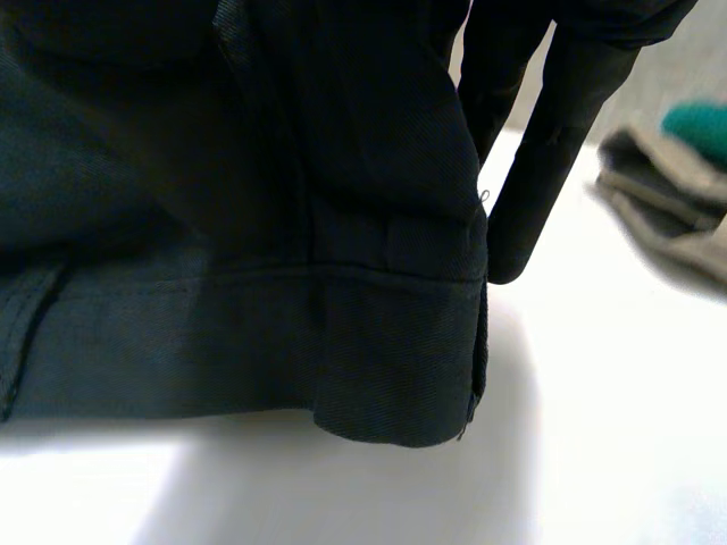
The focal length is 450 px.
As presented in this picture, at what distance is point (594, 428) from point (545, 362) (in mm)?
31

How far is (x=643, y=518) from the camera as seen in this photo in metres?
0.13

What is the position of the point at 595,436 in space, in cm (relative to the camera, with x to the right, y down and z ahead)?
(8.0, 5.7, 15.0)

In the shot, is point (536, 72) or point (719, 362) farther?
point (536, 72)

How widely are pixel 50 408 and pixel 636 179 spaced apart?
353mm

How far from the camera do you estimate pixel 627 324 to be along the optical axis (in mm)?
209

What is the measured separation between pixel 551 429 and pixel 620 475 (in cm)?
2.3

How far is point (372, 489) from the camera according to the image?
0.419 ft

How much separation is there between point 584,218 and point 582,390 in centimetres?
19.4

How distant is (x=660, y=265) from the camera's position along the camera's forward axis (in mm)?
264

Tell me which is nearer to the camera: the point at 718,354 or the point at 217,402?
the point at 217,402

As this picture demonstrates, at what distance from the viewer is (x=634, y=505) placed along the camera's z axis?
131 mm

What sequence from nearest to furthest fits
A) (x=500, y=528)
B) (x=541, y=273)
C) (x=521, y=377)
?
(x=500, y=528)
(x=521, y=377)
(x=541, y=273)

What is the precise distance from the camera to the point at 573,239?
28.9cm

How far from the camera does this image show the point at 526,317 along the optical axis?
0.673 ft

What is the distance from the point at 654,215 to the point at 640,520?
0.712 ft

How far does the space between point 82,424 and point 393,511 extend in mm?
92

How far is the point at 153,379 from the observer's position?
0.12 metres

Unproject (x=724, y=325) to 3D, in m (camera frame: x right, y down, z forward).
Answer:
(0.177, 0.027, 0.215)

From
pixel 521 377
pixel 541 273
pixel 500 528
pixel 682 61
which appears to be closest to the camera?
pixel 500 528

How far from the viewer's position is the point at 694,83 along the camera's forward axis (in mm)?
565

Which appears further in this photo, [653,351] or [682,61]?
[682,61]

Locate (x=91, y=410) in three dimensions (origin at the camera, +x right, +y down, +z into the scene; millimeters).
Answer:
(-77, 41, 128)
